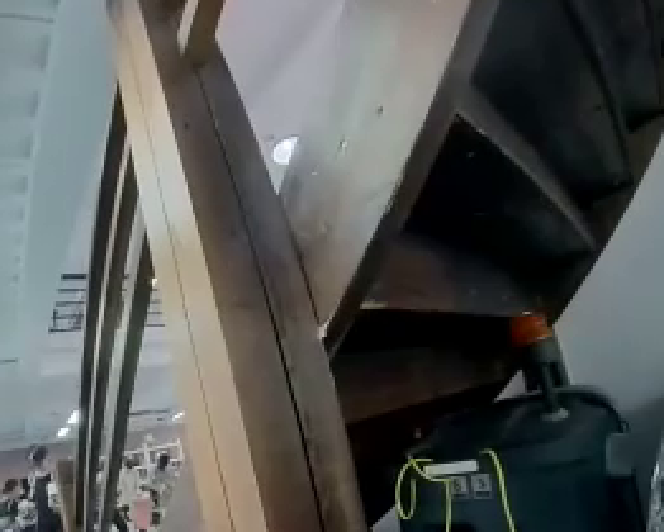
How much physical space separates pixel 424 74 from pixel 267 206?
0.267 m

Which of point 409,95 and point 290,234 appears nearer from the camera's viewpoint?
point 409,95

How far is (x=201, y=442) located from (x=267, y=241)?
0.288 m

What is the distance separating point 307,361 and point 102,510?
4.325ft

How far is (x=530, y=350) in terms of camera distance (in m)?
0.896

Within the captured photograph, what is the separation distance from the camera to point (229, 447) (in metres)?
0.396

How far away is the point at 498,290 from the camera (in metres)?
1.078

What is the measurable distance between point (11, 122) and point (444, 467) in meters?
2.110

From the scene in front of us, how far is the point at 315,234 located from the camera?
1.819ft

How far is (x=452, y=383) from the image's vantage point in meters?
1.201

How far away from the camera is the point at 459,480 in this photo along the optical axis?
854 millimetres

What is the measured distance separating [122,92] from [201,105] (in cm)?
26.5

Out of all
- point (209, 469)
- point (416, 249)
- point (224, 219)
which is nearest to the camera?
point (209, 469)

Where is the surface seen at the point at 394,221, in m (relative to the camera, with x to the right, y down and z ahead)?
(0.074, -0.053, 0.496)

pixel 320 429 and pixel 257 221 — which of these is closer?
pixel 320 429

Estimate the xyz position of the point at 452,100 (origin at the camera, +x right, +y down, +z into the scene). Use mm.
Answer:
(138, -185, 455)

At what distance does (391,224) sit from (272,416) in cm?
27.0

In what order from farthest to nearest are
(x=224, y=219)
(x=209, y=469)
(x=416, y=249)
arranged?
(x=416, y=249) → (x=224, y=219) → (x=209, y=469)

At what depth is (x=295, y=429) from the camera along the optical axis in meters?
0.425

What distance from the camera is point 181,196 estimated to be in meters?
0.506

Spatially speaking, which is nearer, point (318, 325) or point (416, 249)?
point (318, 325)

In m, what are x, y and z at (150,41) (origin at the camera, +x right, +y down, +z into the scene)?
(-0.282, -0.416, 0.624)

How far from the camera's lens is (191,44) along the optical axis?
651 mm
